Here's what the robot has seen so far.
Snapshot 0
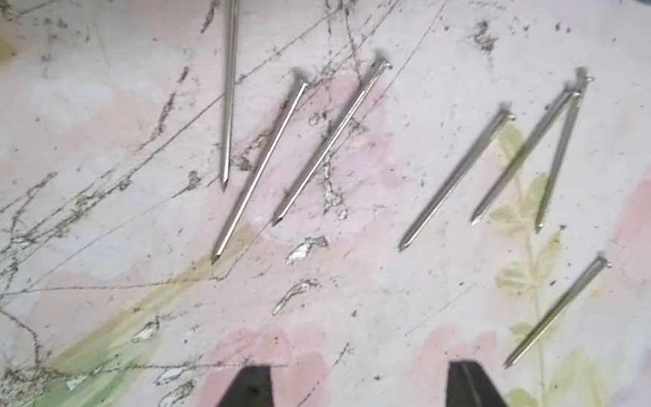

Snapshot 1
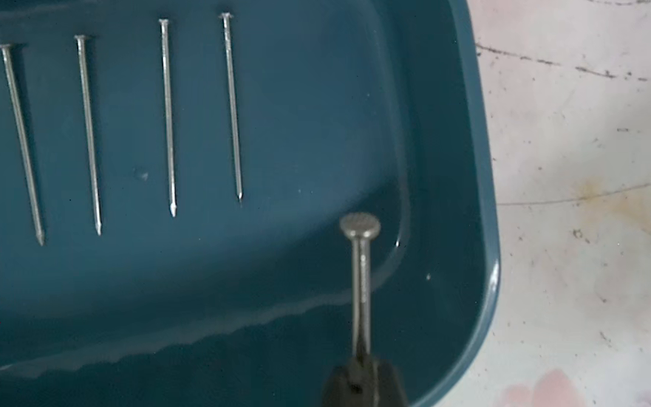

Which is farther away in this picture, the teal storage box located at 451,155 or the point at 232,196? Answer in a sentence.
The point at 232,196 is deeper.
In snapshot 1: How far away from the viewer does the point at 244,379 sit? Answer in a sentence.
I'd estimate 20.5 cm.
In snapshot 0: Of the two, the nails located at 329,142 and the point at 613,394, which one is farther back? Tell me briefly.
the point at 613,394
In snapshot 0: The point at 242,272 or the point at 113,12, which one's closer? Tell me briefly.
Going with the point at 113,12.
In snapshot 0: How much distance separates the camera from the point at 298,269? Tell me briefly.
Roughly 21.4 cm.
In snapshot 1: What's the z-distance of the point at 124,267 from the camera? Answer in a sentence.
That's 21.9 cm.
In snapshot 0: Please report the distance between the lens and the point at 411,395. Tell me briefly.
25.5 cm.
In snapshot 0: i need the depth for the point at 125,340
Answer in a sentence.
I'd estimate 20.3 cm.
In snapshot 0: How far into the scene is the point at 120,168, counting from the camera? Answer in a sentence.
Its depth is about 17.9 cm.
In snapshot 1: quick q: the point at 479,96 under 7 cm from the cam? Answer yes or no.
no
